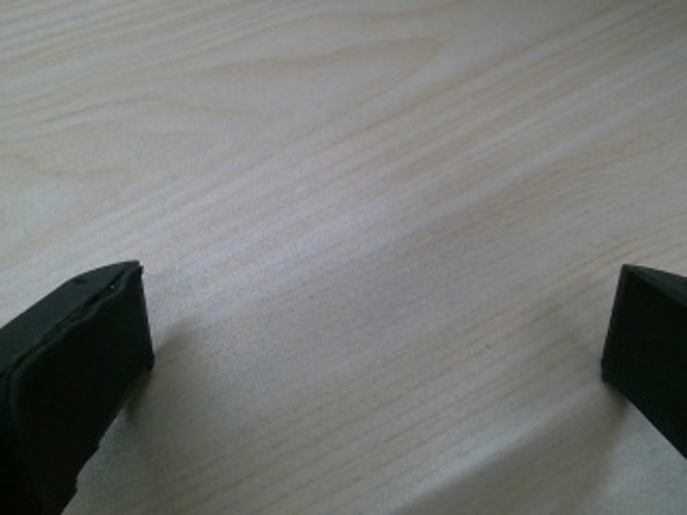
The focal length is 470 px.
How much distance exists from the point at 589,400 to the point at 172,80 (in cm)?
13.0

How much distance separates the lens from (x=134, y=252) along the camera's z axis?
10.6cm

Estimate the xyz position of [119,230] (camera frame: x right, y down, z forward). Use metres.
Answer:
(-0.053, -0.006, 0.109)

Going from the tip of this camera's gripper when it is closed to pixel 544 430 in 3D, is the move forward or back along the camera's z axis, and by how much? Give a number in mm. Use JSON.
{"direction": "back", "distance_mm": 24}

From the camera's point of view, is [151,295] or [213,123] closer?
[151,295]

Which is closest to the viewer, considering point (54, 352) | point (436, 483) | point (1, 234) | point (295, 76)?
point (54, 352)

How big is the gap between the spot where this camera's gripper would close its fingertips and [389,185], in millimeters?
26

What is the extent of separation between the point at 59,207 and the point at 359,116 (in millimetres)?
79

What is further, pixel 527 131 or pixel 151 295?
pixel 527 131

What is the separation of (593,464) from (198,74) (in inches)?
5.29

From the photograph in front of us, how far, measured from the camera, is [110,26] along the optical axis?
141 millimetres

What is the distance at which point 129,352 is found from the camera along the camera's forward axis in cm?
7.9

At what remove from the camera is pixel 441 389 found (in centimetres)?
9.3

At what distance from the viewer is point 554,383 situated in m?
0.094

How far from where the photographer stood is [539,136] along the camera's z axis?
0.122 metres

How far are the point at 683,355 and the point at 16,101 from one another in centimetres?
16.3

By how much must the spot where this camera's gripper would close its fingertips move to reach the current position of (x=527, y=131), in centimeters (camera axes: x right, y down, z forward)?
(4.1, -4.1, 0.9)

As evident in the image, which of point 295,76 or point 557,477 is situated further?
point 295,76

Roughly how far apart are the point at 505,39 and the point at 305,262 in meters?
0.093

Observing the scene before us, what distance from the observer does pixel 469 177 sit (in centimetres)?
11.6

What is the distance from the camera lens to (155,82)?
130 mm

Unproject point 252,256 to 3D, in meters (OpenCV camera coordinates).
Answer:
(-0.021, 0.000, 0.106)

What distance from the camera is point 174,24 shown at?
0.141 metres

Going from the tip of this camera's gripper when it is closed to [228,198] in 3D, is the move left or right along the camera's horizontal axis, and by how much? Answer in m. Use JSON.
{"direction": "left", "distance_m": 0.035}

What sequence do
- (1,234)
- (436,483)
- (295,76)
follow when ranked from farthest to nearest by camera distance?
1. (295,76)
2. (1,234)
3. (436,483)

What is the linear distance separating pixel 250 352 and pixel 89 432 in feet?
0.112

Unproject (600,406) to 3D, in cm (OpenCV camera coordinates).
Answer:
(5.0, 2.9, 9.2)
